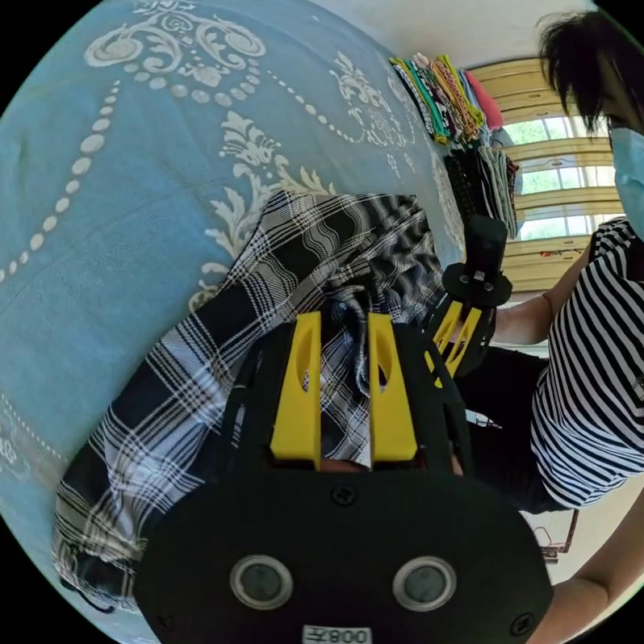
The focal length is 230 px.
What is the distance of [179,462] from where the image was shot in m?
0.107

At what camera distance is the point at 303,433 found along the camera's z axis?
0.068 m

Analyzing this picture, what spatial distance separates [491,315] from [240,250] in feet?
0.791

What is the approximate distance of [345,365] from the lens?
210mm

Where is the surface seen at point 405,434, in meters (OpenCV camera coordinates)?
(0.026, 0.036, 0.064)

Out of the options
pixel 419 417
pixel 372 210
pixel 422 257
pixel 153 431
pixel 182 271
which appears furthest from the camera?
pixel 422 257

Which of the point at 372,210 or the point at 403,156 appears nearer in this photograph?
the point at 372,210

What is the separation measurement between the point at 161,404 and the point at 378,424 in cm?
11.5

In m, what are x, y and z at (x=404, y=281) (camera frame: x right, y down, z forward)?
(0.119, -0.059, 0.312)

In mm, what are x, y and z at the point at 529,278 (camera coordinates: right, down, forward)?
(1597, -352, 1280)

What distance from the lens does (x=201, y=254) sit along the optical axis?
0.138 m

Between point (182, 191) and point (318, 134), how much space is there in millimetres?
183

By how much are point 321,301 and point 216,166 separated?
0.461 feet

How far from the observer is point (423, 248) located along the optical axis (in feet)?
1.252

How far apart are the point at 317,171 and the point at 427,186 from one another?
398 millimetres

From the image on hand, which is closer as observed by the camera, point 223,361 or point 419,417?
point 419,417

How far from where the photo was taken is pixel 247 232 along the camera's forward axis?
6.39 inches

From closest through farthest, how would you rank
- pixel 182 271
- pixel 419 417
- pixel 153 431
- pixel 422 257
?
pixel 419 417
pixel 153 431
pixel 182 271
pixel 422 257

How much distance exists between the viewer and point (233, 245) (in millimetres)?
155

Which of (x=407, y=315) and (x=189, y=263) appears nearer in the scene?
(x=189, y=263)

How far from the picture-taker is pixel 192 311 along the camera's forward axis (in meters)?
0.135

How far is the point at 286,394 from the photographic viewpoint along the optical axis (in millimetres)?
81

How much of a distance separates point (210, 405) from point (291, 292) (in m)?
0.096
